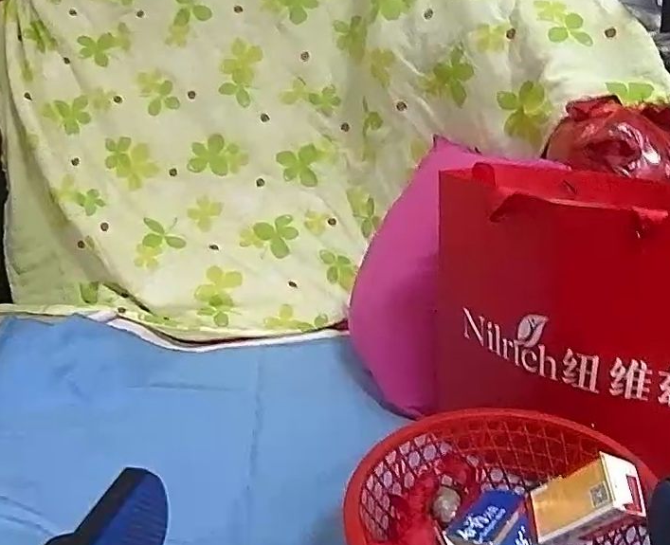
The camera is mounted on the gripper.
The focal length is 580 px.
Range to pixel (329, 99)? Answer in m. Format: JSON
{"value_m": 1.28}
Which one's nearer, pixel (46, 365) or pixel (335, 57)? Format: JSON
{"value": "pixel (46, 365)"}
What's the range from the camera to pixel (183, 249)? Answer in m. Format: JSON
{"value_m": 1.23}
